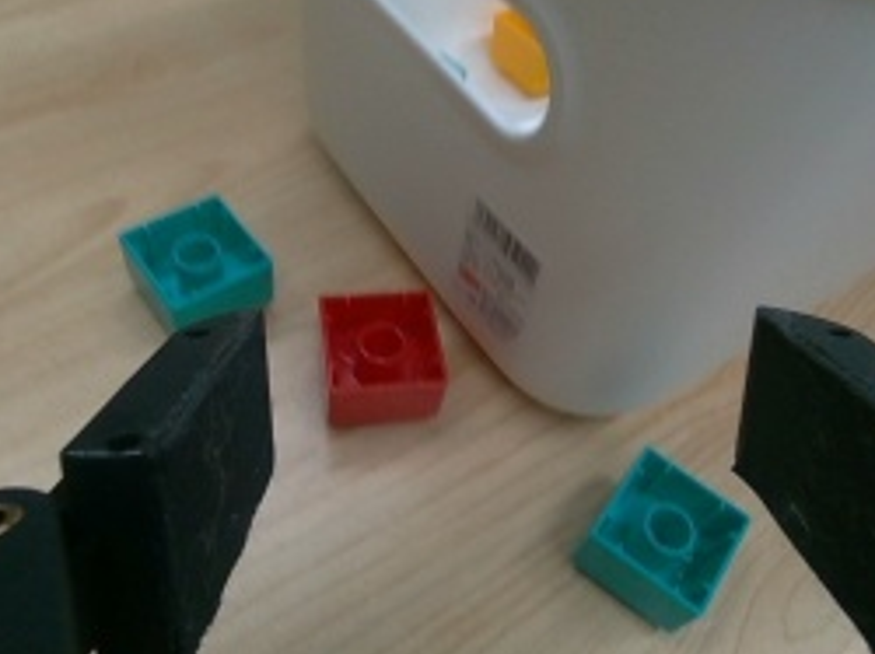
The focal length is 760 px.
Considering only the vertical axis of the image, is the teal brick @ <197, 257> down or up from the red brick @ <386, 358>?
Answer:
Up
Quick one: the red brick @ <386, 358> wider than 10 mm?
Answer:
Yes
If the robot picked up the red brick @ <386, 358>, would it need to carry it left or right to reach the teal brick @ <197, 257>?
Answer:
Left
